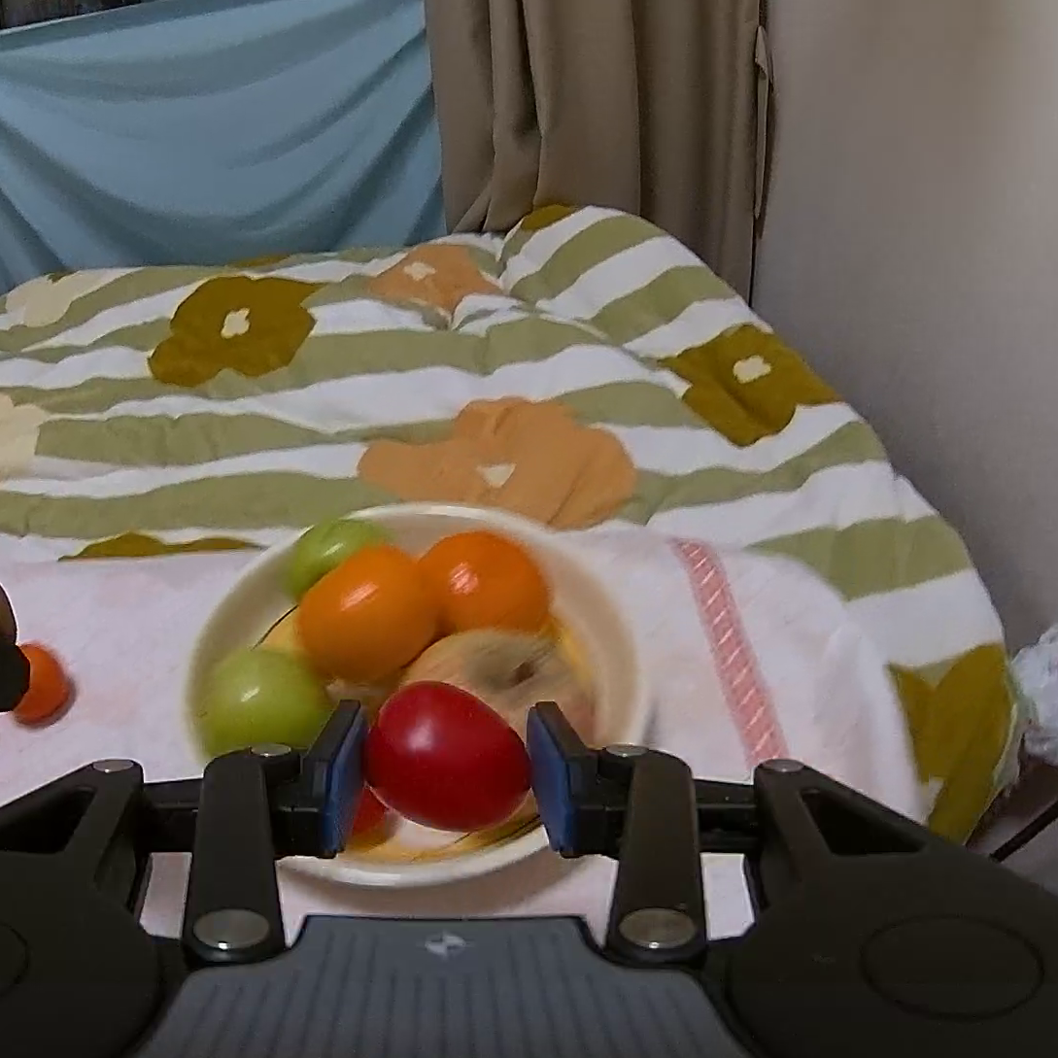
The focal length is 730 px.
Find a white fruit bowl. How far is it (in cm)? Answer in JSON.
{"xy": [261, 578], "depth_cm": 34.5}
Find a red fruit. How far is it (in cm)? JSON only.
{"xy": [444, 758], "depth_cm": 12.7}
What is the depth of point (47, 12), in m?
1.043
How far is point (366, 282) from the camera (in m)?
1.074
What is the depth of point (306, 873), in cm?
26.0
